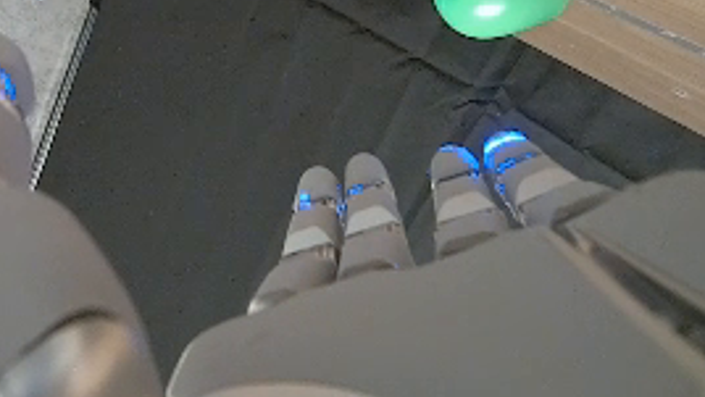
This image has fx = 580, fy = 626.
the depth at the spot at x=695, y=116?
Approximately 0.613 meters.
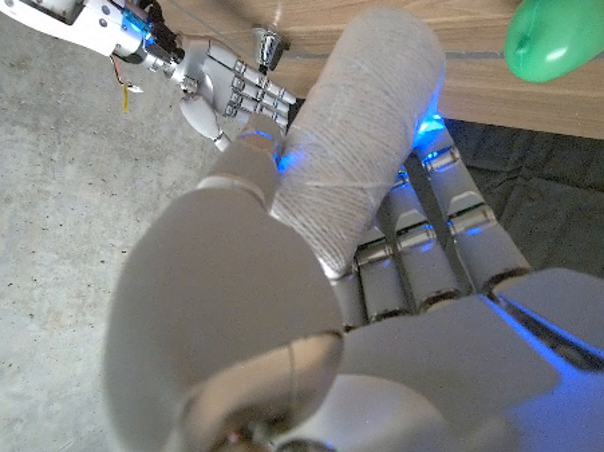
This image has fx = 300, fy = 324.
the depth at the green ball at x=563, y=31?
Approximately 0.232 meters.
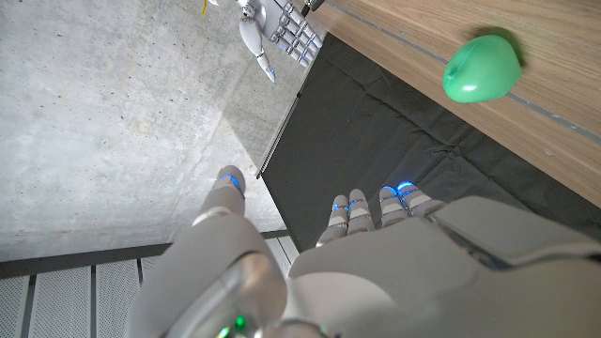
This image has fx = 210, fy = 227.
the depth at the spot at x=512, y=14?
Approximately 0.212 meters.
